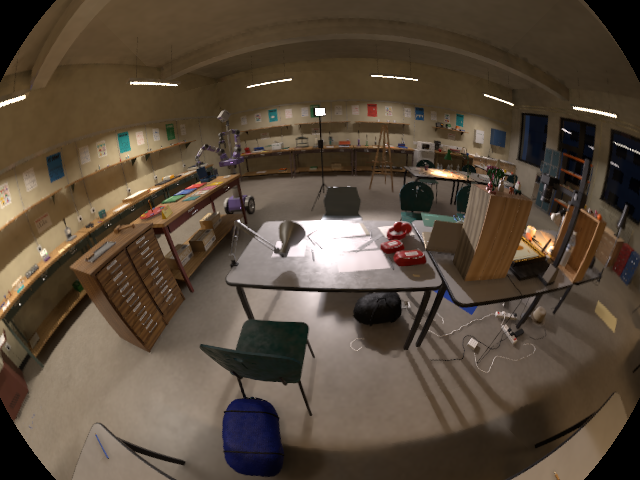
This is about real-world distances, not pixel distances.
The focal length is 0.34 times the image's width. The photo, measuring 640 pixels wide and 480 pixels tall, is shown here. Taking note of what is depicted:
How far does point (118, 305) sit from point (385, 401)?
2070mm

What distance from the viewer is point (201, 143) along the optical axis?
17.382 feet

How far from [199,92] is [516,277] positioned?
25.137ft

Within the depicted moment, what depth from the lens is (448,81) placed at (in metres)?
4.68

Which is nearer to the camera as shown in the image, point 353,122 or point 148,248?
point 148,248

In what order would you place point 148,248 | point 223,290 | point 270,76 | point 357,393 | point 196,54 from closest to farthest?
1. point 357,393
2. point 148,248
3. point 223,290
4. point 196,54
5. point 270,76

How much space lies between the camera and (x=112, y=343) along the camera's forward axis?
4.294 feet

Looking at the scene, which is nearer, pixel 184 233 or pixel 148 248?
pixel 148 248

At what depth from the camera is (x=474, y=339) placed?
4.459 ft

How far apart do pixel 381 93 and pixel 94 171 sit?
736.7 cm

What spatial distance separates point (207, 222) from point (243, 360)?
9.187 feet

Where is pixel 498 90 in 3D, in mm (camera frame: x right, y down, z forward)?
(6257, -5240, 4332)

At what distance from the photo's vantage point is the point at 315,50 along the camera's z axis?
13.684ft

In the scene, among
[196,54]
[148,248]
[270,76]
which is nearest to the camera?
[148,248]

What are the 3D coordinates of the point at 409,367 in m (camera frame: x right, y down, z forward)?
(0.653, 0.930, 1.284)

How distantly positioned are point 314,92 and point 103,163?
584.2 centimetres

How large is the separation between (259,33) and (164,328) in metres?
4.99

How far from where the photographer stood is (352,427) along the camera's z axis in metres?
0.95

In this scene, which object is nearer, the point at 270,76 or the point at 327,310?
the point at 327,310

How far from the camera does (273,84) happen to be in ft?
17.81

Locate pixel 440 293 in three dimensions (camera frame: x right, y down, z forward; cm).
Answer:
(72.3, 32.1, 112.5)

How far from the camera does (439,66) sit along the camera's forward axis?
175.04 inches

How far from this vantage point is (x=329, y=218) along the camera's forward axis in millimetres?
2454
